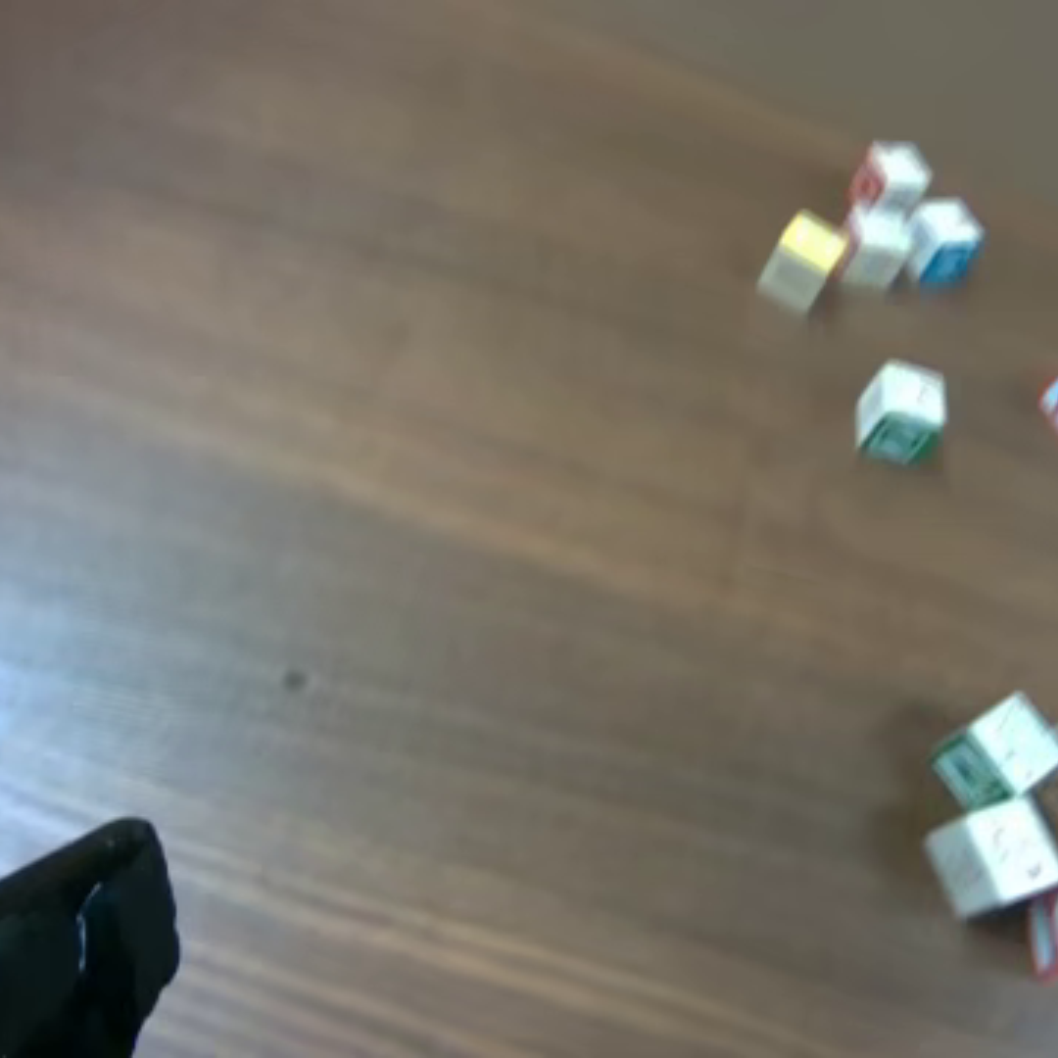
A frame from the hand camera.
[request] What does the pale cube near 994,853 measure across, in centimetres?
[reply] 4.0 cm.
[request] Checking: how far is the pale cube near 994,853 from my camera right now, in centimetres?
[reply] 32.7 cm.
